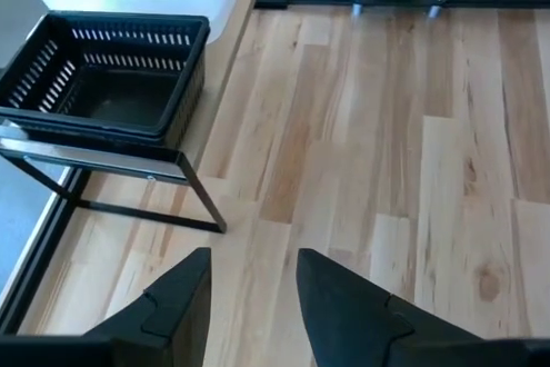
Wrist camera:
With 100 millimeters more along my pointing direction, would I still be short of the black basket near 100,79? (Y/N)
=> Y
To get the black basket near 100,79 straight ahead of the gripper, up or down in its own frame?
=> up
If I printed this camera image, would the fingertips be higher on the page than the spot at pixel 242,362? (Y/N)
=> Y
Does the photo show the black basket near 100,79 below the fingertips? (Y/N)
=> N
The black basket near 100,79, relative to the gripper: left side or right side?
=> left
